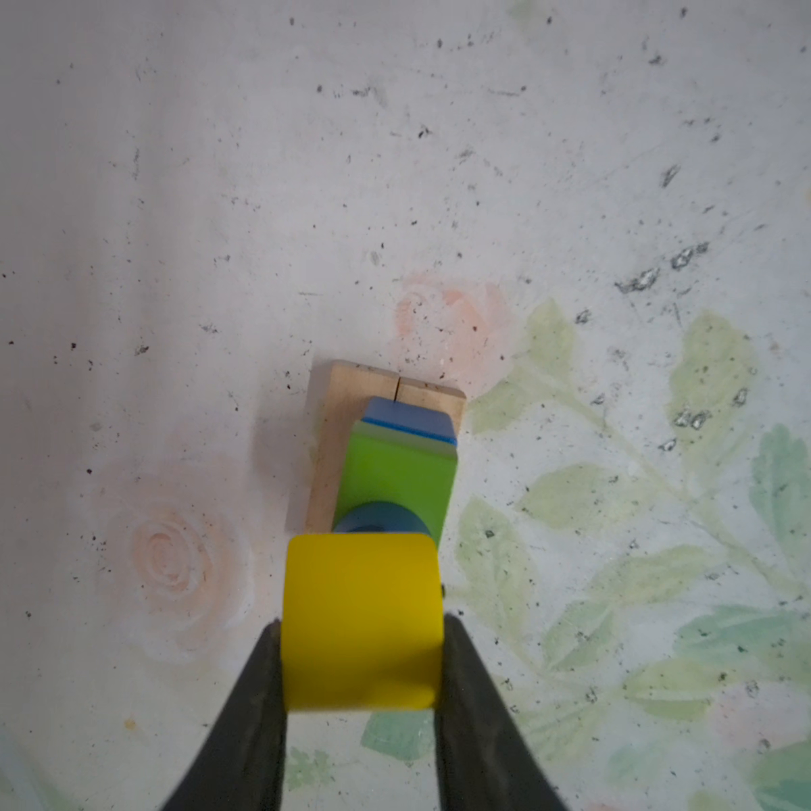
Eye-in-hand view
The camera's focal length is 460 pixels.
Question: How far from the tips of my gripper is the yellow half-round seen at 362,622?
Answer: 1.6 centimeters.

